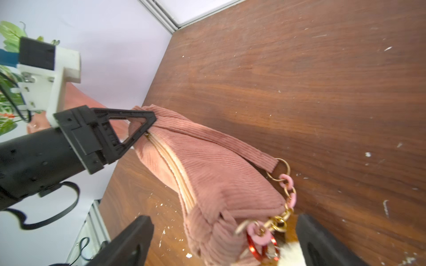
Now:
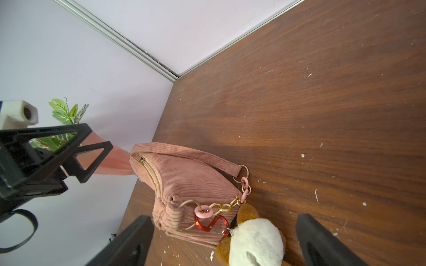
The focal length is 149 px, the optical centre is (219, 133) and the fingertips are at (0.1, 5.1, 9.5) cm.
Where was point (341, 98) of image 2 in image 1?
out of view
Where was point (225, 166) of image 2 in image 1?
[256, 157]
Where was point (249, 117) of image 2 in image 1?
[286, 93]
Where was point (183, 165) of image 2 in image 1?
[204, 148]
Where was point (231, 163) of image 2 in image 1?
[264, 154]
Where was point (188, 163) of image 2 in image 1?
[207, 146]
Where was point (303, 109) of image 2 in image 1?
[374, 95]
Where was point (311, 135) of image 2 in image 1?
[384, 130]
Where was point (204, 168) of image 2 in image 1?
[230, 156]
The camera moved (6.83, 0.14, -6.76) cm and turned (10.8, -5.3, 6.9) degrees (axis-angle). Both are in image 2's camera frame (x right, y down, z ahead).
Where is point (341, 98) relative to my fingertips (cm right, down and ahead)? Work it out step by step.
In image 1: out of view, so can't triangulate
Depth ≈ 20.7 cm
Right of the camera ≈ 17.0 cm
Down from the camera ≈ -4.7 cm
From the fingertips = (right, down, depth) - fingertips = (17.0, -4.7, 20.7) - (0.1, 5.1, 9.5) = (16.9, -9.8, 11.2) cm
Between the fingers? no
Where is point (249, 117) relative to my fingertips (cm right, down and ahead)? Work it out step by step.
In image 1: (286, 93)
Lens distortion: small
Corrected for the turn = (286, 93) rotated by (-10.8, 5.3, -6.9) degrees = (297, 112)
Shift in x = 297 - 249 = 48 px
Pixels from centre = 297 - 219 = 78 px
Depth = (focal length · move right - pixels from centre · move ahead) / shift = (149 · 6.83 - 78 · (-6.76)) / 48 = (1017.67 - (-527.28)) / 48 = 1544.95 / 48 = 32.2 cm
Right of the camera ≈ 6.6 cm
Down from the camera ≈ -3.3 cm
From the fingertips = (right, down, depth) - fingertips = (6.6, -3.3, 32.2) - (0.1, 5.1, 9.5) = (6.5, -8.4, 22.7) cm
Between the fingers? no
